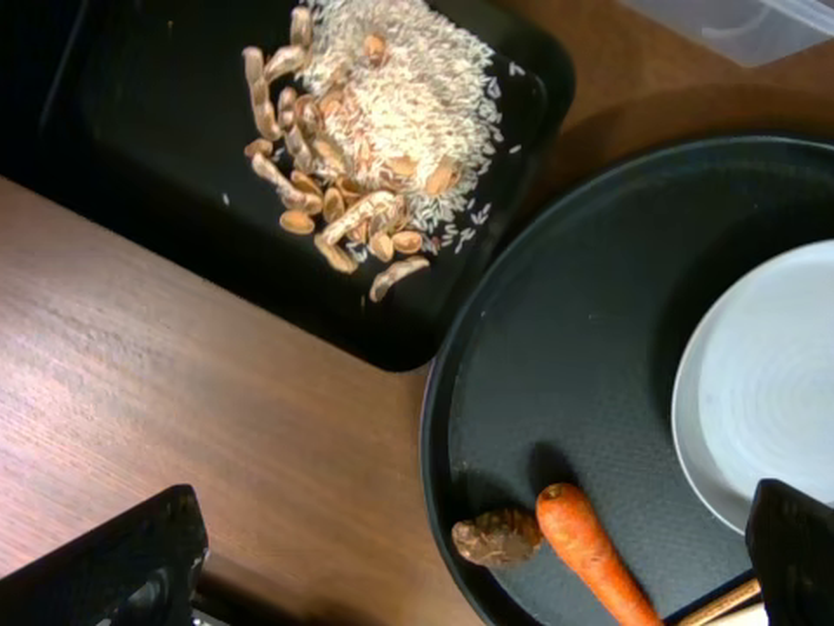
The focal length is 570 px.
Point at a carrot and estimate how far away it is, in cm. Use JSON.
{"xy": [570, 524], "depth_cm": 32.5}
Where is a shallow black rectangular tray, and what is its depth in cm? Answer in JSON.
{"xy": [106, 115], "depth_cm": 31.2}
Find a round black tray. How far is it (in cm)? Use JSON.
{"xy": [551, 379], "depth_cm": 33.7}
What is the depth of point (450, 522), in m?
0.344
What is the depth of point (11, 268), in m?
0.329
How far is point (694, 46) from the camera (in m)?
0.306
